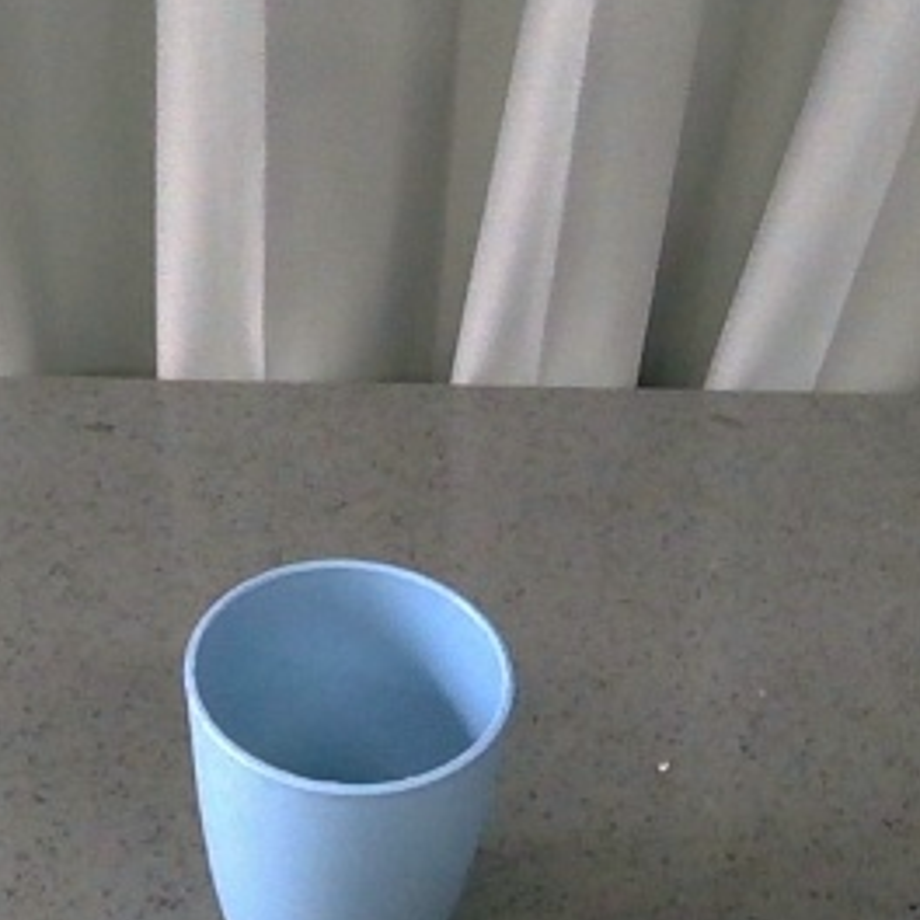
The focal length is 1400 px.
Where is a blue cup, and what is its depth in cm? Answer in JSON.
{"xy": [346, 688], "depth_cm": 38.8}
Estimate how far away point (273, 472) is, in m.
0.59
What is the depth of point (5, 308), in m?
0.63
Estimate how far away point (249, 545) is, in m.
0.55
